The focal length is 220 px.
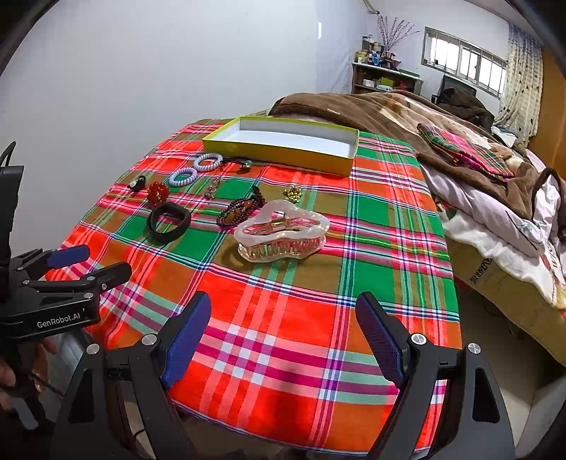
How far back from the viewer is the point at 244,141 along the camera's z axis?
1.388 ft

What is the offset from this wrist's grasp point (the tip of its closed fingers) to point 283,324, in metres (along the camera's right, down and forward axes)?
(0.000, 0.035, 0.042)

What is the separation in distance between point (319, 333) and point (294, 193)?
0.609ft

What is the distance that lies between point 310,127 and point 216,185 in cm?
25.0

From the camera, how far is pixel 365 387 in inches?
5.09

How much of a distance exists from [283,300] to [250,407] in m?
0.098

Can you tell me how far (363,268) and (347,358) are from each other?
0.092m

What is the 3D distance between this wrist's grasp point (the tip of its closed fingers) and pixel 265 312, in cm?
5.8

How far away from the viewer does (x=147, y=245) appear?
229mm

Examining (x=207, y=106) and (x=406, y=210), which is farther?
(x=207, y=106)

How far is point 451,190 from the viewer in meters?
0.425

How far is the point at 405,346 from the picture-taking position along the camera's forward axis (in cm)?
6.6

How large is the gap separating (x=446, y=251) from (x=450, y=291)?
0.058m

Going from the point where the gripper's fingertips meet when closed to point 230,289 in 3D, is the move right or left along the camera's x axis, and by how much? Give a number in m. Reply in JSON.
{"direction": "left", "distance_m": 0.048}

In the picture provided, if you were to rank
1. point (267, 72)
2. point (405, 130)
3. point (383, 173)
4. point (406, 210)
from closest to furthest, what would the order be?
point (406, 210), point (383, 173), point (405, 130), point (267, 72)

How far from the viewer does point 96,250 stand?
22.4 cm

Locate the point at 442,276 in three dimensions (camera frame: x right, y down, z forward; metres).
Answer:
(0.184, 0.044, 0.195)

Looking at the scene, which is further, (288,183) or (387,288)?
(288,183)

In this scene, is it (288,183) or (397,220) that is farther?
(288,183)

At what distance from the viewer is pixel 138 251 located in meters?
0.222

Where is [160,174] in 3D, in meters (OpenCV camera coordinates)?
(-0.225, -0.117, 0.347)

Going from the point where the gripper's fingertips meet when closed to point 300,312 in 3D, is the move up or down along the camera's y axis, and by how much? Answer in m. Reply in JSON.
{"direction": "down", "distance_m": 0.028}

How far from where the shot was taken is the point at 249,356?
0.151 m

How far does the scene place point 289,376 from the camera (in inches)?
5.54

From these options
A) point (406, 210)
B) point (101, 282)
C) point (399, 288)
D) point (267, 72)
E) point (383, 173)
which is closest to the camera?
point (101, 282)

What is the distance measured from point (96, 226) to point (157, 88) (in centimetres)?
83.5

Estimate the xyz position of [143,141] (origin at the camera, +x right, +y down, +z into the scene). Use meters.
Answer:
(-0.645, -0.450, 0.794)
